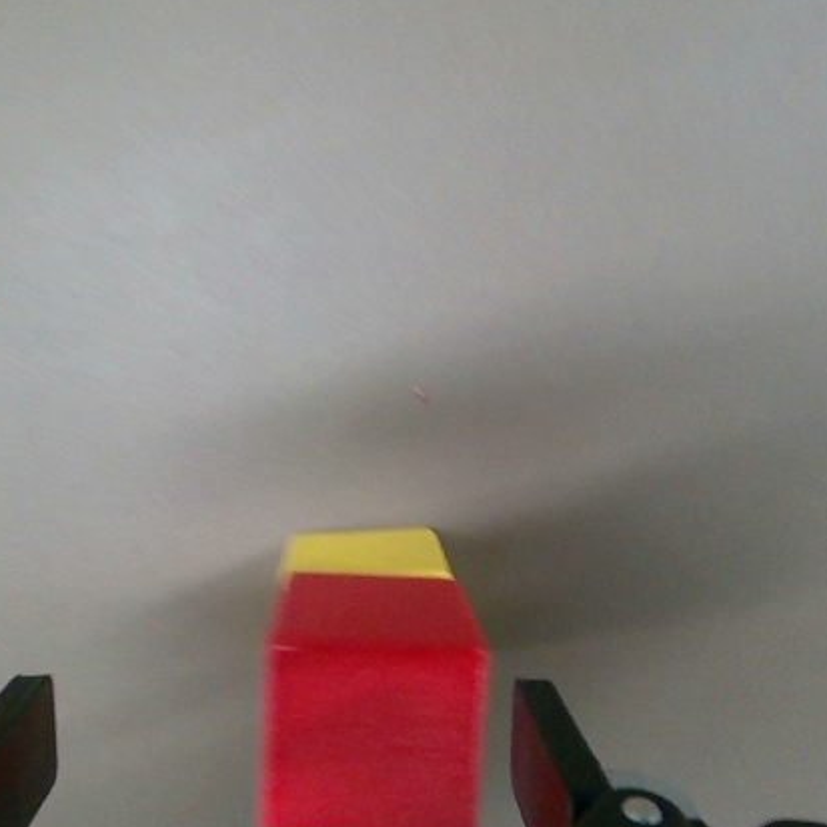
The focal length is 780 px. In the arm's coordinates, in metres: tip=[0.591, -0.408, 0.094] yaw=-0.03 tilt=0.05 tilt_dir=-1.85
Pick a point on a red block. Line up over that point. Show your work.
Red block: pixel (373, 725)
Spot straight below the gripper: (287, 688)
Error right in the picture ≈ 0.018 m
Error up in the picture ≈ -0.008 m
Picture right, in the arm's axes = (cos(yaw), sin(yaw)) = (cos(-0.03), sin(-0.03)) = (1.000, -0.030)
Picture up, in the arm's axes = (-sin(yaw), cos(yaw)) = (0.030, 1.000)
Move = error right × picture right + error up × picture up = 0.018 × (1.000, -0.030) + (-0.008) × (0.030, 1.000) = (0.018, -0.009) m
Goal = tip + move = (0.591, -0.408) + (0.018, -0.009) = (0.609, -0.417) m
Length of the move = √(0.018² + (-0.009)²) = 0.02012 m
Lined up before moving (within 0.02 m)? 0.02012 ≥ 0.02, so no
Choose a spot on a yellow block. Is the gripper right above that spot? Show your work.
Yellow block: pixel (367, 551)
Spot straight below the gripper: (287, 688)
Error right in the picture ≈ 0.020 m
Error up in the picture ≈ 0.004 m
Picture right, in the arm's axes = (cos(yaw), sin(yaw)) = (cos(-0.03), sin(-0.03)) = (1.000, -0.030)
Picture up, in the arm's axes = (-sin(yaw), cos(yaw)) = (0.030, 1.000)
Move = error right × picture right + error up × picture up = 0.020 × (1.000, -0.030) + 0.004 × (0.030, 1.000) = (0.020, 0.003) m
Goal = tip + move = (0.591, -0.408) + (0.020, 0.003) = (0.611, -0.405) m
Length of the move = √(0.020² + 0.003²) = 0.02022 m
Lined up (within 0.02 m)? 0.02022 ≥ 0.02, so no
